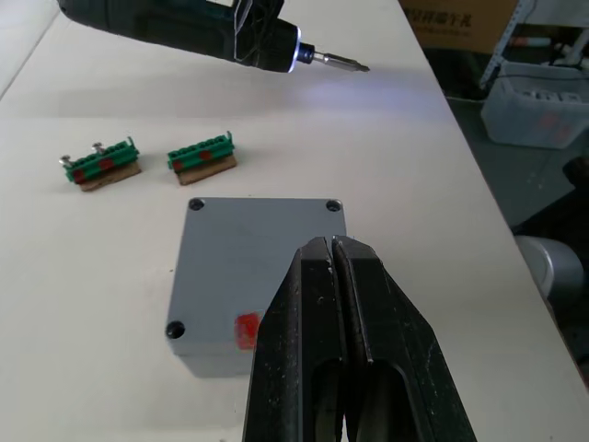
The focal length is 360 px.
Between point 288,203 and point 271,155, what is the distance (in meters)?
0.11

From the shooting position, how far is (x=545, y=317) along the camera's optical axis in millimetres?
217

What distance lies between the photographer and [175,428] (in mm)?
173

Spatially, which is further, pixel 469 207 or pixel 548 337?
pixel 469 207

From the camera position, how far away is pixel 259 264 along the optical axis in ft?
0.53

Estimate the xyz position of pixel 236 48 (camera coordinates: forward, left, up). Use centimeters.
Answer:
(27.6, 4.5, 13.2)

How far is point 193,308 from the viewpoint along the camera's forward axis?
0.15 m

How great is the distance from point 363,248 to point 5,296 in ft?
0.76

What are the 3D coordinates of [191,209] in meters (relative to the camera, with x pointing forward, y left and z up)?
(0.179, 0.051, 0.005)

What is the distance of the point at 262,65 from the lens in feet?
0.98

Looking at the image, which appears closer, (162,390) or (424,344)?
(424,344)

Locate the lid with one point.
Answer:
[262,249]

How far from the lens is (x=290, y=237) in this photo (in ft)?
0.56

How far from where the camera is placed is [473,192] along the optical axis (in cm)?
27.3

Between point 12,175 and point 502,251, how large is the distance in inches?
14.00

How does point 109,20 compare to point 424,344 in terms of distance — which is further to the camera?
point 109,20

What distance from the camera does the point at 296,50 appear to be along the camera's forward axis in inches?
11.51

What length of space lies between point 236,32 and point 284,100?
7.3cm
